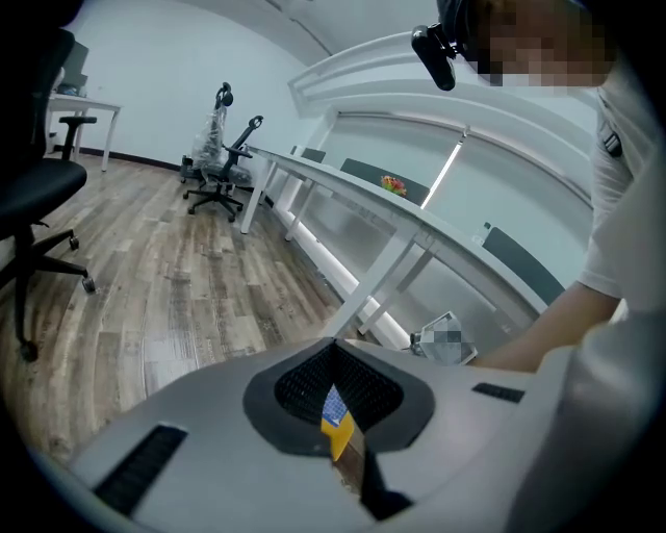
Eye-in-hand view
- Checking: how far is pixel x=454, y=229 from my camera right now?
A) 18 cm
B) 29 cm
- B) 29 cm
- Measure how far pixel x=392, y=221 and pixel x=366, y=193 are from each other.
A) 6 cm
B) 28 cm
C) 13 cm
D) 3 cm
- C) 13 cm
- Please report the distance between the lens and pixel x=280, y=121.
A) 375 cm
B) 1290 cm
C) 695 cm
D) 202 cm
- D) 202 cm
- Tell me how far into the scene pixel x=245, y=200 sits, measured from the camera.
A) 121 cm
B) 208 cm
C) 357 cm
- B) 208 cm
